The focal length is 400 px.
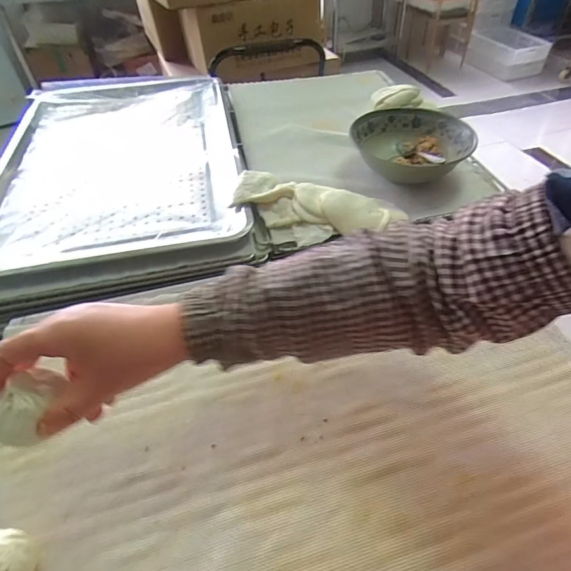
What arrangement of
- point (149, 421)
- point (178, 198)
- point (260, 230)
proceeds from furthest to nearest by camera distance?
point (178, 198)
point (260, 230)
point (149, 421)

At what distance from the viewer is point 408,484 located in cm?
32.5

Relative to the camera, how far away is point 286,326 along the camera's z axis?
0.981 ft

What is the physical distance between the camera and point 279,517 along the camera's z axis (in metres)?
0.317

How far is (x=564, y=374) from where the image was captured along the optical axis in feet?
1.265

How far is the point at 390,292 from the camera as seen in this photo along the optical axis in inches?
11.69

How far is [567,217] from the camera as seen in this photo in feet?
0.704

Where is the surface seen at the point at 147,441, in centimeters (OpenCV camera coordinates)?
(-12.5, 14.2, 37.1)

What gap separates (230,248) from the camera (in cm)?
55.1

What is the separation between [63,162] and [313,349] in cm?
64.9

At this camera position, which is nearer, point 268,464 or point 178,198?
point 268,464

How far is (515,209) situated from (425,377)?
8.20 inches

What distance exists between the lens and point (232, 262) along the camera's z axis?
544 mm

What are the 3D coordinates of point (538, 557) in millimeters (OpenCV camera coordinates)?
(189, 202, 284)

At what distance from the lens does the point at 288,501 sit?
324mm

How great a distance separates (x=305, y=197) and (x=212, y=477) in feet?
1.261

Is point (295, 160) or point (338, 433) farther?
point (295, 160)

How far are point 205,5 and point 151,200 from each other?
1.186 meters

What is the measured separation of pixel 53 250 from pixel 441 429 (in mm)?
536

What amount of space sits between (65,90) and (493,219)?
963 millimetres

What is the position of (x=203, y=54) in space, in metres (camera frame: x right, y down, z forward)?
(-0.323, -0.920, 1.600)

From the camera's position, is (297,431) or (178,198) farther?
(178,198)

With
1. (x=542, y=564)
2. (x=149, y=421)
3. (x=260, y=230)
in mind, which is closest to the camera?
(x=542, y=564)
